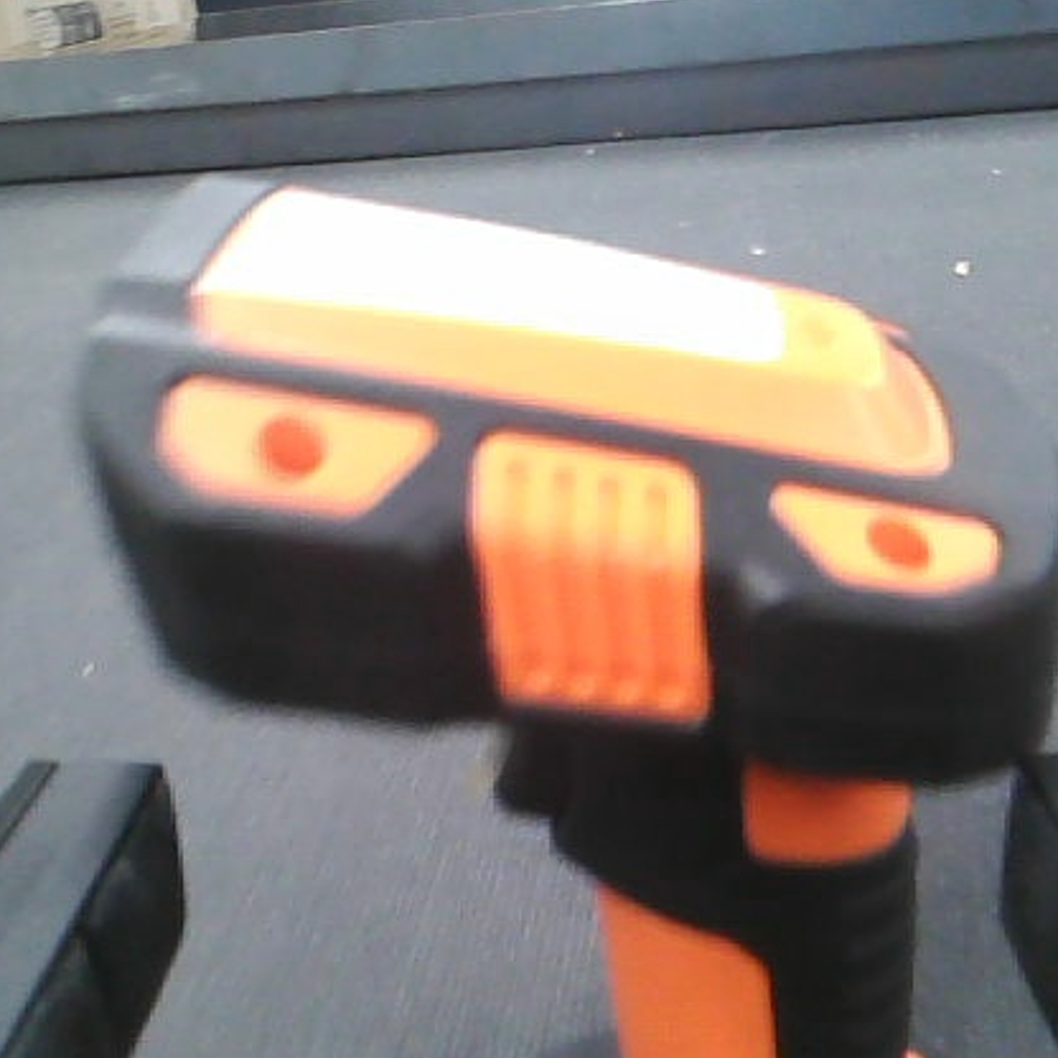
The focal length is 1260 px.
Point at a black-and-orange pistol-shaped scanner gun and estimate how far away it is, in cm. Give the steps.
Pixel: (670, 520)
Edge pixels: (148, 608), (965, 777)
Size in pixels = sqrt((965 - 148)^2 + (777 - 608)^2) = 834 px
Real size: about 7.9 cm
Depth = focal length * real size / size in pixels = 1260 * 7.9 / 834 = 11.9 cm
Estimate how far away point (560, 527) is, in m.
0.117
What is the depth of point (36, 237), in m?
0.707
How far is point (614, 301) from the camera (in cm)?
13.9
